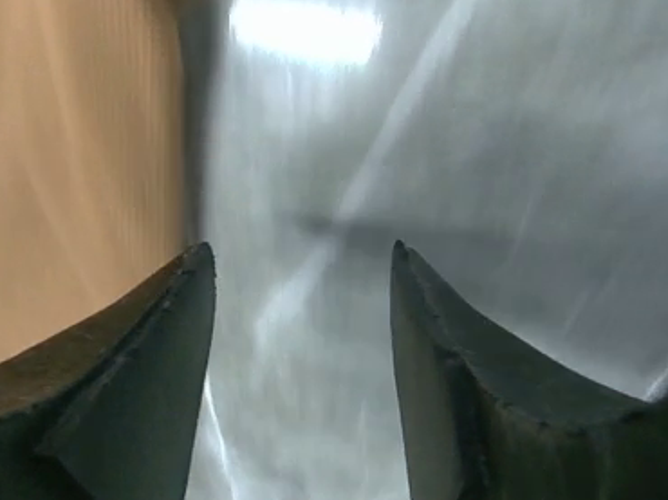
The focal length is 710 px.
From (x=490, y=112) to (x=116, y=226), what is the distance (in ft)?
0.306

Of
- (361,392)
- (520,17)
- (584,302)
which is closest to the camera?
(520,17)

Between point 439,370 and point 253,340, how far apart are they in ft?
0.358

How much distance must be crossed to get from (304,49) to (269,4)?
0.46 inches

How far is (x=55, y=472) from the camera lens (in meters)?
0.067

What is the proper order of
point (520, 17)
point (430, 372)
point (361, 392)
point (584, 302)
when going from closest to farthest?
point (430, 372)
point (520, 17)
point (584, 302)
point (361, 392)

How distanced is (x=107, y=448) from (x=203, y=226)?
0.324 ft

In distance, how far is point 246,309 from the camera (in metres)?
0.185

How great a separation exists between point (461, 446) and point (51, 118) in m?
0.131

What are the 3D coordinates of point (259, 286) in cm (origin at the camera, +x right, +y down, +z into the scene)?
(-1.9, 0.9, 18.0)

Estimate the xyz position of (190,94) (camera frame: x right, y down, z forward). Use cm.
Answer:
(-3.3, -3.5, 15.9)

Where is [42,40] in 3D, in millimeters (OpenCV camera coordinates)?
(-66, -47, 155)

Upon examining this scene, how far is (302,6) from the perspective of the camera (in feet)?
0.459

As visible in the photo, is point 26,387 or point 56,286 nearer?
point 26,387

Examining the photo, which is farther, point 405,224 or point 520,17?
point 405,224

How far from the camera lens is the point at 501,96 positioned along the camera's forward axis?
0.447ft

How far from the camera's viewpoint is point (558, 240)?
5.80 inches

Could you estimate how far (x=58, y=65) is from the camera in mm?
155

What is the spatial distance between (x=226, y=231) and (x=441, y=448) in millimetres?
101

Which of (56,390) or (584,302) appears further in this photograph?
(584,302)

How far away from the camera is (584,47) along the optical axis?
12.7cm

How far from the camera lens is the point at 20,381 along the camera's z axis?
0.080 m

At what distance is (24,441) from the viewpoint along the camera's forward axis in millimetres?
60
